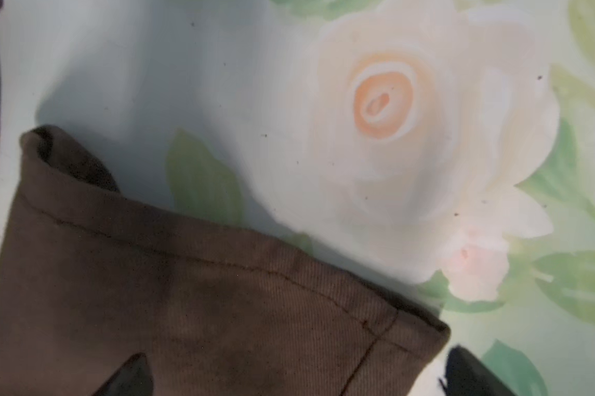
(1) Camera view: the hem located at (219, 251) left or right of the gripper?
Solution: left
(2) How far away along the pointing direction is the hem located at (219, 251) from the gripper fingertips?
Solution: 4.4 centimetres
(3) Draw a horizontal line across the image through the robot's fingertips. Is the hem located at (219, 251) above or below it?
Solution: above
